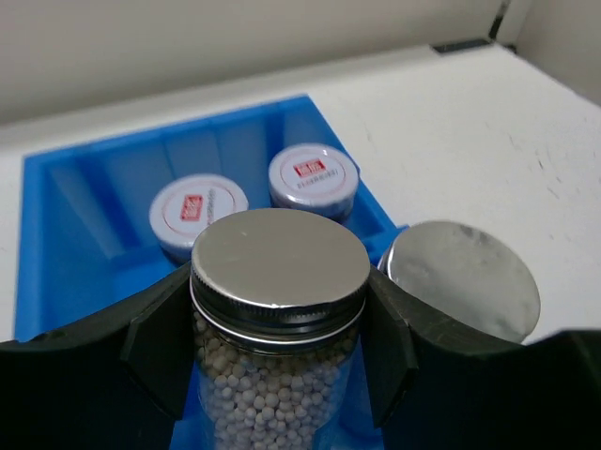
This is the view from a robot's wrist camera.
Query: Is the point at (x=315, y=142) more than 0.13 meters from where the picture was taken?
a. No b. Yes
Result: b. Yes
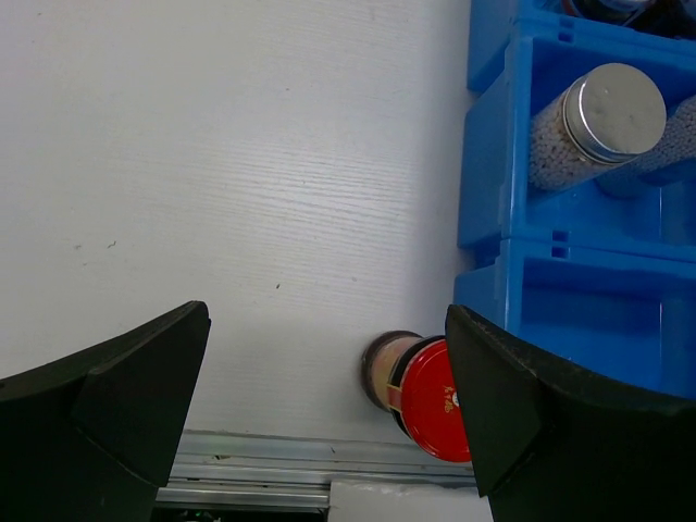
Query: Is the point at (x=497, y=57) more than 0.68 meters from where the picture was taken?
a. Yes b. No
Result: b. No
